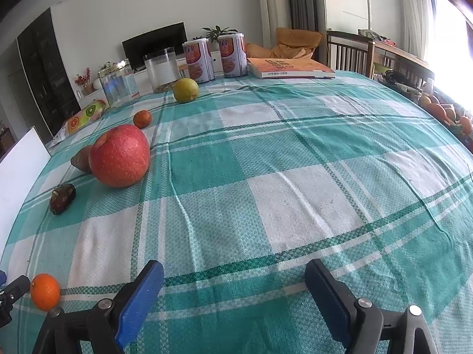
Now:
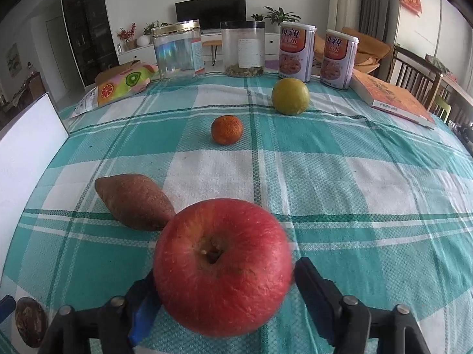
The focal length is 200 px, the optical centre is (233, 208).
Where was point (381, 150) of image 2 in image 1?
[255, 99]
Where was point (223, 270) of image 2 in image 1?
[109, 138]
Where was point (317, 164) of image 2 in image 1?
[194, 118]
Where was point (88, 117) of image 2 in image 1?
[62, 143]
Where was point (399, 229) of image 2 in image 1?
[253, 129]
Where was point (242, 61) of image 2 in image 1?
[161, 80]
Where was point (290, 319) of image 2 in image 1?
[159, 181]
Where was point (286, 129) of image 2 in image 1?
[181, 109]
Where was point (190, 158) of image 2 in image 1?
hidden
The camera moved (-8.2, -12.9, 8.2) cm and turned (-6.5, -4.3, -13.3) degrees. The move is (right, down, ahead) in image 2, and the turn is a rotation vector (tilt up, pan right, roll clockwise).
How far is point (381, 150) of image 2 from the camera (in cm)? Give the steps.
Match in image 1: (255, 99)
Lens distortion: too large to triangulate
Depth ≈ 19.1 cm
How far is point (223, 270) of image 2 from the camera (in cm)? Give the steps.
Match in image 1: (109, 138)
Lens distortion: too large to triangulate
Depth ≈ 7.0 cm
